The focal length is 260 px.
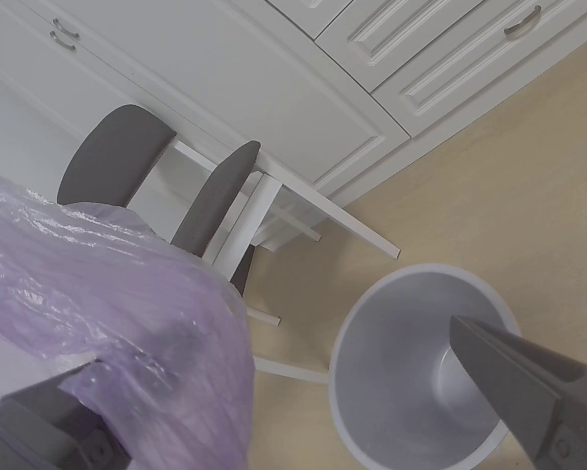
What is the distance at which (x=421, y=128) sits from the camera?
0.609m

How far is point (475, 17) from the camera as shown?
0.356 metres

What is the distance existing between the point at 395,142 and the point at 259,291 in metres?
0.826

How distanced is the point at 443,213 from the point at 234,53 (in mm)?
623

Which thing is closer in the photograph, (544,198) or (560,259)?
(560,259)

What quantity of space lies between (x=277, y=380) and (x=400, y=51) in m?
0.946

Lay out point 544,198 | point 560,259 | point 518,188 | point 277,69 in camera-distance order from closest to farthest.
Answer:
point 560,259
point 544,198
point 518,188
point 277,69

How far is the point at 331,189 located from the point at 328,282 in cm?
29.4

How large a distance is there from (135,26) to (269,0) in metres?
0.353

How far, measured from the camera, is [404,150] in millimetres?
685

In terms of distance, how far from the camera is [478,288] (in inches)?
8.86

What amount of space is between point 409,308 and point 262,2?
630 millimetres

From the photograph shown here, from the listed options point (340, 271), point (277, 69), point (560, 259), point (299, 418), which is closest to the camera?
point (560, 259)

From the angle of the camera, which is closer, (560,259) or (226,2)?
(560,259)

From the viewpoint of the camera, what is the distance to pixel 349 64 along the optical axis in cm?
50.8

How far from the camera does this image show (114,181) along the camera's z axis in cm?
64.1

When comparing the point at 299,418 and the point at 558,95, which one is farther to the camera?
the point at 299,418

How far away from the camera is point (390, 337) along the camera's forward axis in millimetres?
363

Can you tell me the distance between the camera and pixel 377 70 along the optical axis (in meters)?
0.505

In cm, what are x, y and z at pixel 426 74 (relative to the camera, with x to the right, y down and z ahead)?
(30.7, -36.5, 49.1)

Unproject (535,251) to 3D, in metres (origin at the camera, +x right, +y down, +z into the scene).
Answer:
(0.414, 0.045, 0.352)

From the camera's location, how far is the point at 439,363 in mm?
412

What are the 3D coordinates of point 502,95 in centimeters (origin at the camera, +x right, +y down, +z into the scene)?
(52.8, -33.7, 48.6)
